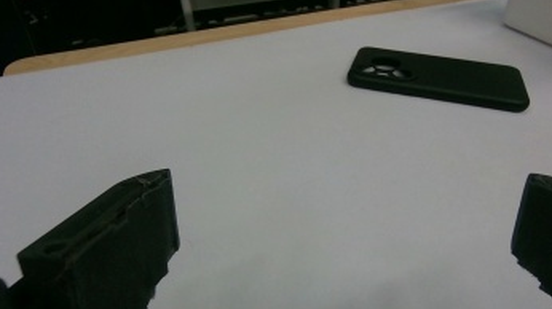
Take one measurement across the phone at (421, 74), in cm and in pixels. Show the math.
Actual size: about 16.0 cm
Endpoints: (353, 64), (524, 91)
Apparent size = sqrt((524 - 353)^2 + (91 - 64)^2) = 173 px
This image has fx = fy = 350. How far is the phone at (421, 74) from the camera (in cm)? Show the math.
Distance from the camera = focal length * actual size / apparent size = 350 * 16.0 / 173 = 32.4 cm
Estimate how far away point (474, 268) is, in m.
0.19
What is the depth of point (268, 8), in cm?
208.2
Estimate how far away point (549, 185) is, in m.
0.08
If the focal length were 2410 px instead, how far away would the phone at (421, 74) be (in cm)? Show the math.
Distance from the camera = focal length * actual size / apparent size = 2410 * 16.0 / 173 = 222.9 cm
